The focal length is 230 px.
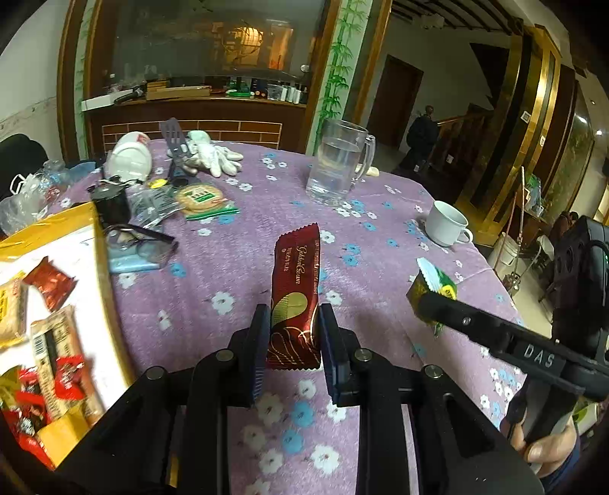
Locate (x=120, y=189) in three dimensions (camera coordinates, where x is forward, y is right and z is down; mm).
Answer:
(247, -234, -82)

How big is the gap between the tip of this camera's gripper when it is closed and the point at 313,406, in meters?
0.102

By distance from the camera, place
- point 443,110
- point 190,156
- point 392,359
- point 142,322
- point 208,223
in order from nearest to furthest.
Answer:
point 142,322
point 392,359
point 208,223
point 190,156
point 443,110

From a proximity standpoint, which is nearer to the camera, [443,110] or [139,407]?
[139,407]

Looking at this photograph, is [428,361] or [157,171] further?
[157,171]

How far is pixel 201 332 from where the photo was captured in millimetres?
191

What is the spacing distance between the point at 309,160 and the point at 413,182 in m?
0.341

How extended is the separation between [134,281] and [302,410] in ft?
0.697

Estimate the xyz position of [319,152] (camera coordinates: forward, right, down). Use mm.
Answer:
(377, 46, -167)

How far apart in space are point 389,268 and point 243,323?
0.221 metres

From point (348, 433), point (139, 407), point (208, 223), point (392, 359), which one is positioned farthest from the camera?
point (208, 223)

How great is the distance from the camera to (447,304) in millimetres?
125

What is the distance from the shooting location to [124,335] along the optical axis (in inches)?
6.47

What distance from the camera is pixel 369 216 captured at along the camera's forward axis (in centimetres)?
42.2

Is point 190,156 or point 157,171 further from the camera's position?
point 157,171

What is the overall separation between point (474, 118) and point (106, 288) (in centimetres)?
395.6

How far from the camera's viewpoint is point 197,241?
0.913 ft

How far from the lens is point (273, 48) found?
2.857 feet

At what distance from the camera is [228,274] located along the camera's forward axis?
0.821ft

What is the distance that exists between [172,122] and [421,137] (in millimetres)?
3142

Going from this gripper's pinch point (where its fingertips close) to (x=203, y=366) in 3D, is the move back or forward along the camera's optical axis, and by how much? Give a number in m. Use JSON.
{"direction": "back", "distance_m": 0.059}

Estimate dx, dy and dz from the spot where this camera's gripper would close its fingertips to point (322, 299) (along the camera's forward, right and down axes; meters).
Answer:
(0.123, 0.033, 0.020)

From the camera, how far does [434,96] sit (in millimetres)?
3371

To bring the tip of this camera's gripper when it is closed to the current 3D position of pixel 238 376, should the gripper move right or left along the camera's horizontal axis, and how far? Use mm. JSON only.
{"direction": "left", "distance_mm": 19}

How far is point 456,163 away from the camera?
243.3 centimetres

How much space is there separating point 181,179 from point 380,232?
0.372 meters

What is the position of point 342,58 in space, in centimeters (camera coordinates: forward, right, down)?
(91.7, 26.5, -101.3)
